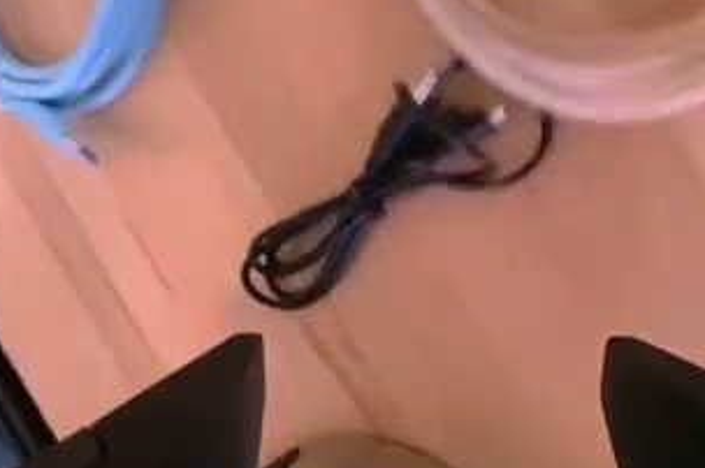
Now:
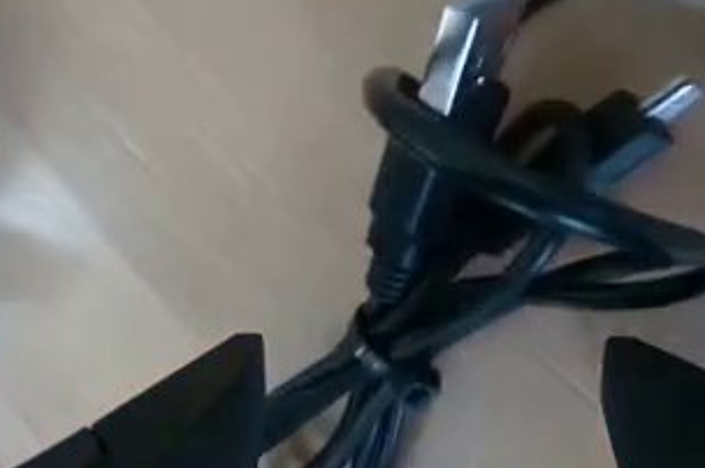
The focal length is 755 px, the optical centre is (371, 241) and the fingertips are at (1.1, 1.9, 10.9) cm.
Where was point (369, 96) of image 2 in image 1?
[395, 88]
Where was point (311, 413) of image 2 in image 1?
[316, 224]
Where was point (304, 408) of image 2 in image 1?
[321, 218]
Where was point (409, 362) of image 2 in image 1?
[374, 201]
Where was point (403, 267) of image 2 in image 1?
[384, 158]
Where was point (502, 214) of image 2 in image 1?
[427, 143]
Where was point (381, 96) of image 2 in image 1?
[400, 90]
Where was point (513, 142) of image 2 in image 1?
[441, 119]
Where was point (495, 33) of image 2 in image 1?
[436, 76]
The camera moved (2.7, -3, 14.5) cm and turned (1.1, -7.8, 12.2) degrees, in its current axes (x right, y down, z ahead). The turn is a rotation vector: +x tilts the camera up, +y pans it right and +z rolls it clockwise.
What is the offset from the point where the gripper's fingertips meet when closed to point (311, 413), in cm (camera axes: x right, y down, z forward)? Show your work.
Match in image 1: (316, 224)
Lens distortion: small
Without the rotation = (316, 224) rotated by (-1.1, 7.8, -12.2) degrees = (417, 240)
Shift in y = 240 − 413 = -173 px
Pixels from centre = 240 − 241 = -1 px
Depth = (focal length × move down − pixels from centre × move ahead) ÷ shift = (755 × (-3) − (-1) × 14.5) ÷ (-173) = (-2265 − (-14.5)) ÷ (-173) = -2250.5 ÷ (-173) = 13.0 cm
Right of the camera = (x − centre x) × depth ÷ focal length = (311 − 371) × 13.0 ÷ 755 = -1.0 cm
Down from the camera = (y − centre y) × depth ÷ focal length = (413 − 241) × 13.0 ÷ 755 = 3.0 cm
Offset = (right, down, depth) − fingertips = (-1.0, 3.0, 13.0) − (1.1, 1.9, 10.9) = (-2.1, 1.1, 2.1) cm
If I closed now, would that point be between the fingertips? no
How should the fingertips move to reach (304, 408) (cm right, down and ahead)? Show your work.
Match in image 1: (321, 218)
Lens distortion: small
Without the rotation = (321, 218) rotated by (-1.1, 7.8, -12.2) degrees = (421, 233)
Shift in y = 233 − 408 = -175 px
Pixels from centre = 233 − 241 = -8 px
Depth = (focal length × move down − pixels from centre × move ahead) ÷ shift = (755 × (-3) − (-8) × 14.5) ÷ (-175) = (-2265 − (-116)) ÷ (-175) = -2149 ÷ (-175) = 12.3 cm
Right of the camera = (x − centre x) × depth ÷ focal length = (304 − 371) × 12.3 ÷ 755 = -1.1 cm
Down from the camera = (y − centre y) × depth ÷ focal length = (408 − 241) × 12.3 ÷ 755 = 2.7 cm
Offset = (right, down, depth) − fingertips = (-1.1, 2.7, 12.3) − (1.1, 1.9, 10.9) = (-2.2, 0.8, 1.4) cm
If I closed now, would that point be between the fingertips? maybe
